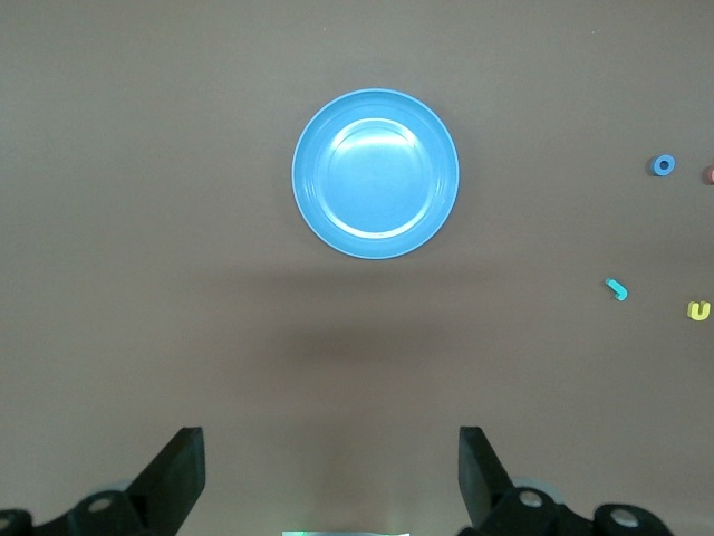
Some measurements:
Point (x=580, y=384) sits 595 millimeters from the camera.
The distance between the camera and point (x=67, y=275) comes out to 567 millimeters.
Relative to the camera, point (x=166, y=213) sits at a depth of 548 millimeters.
Point (x=372, y=35) has a depth from the camera of 498 millimeters.
The actual distance between point (x=372, y=35) and point (x=193, y=154) is close to 257 millimeters.
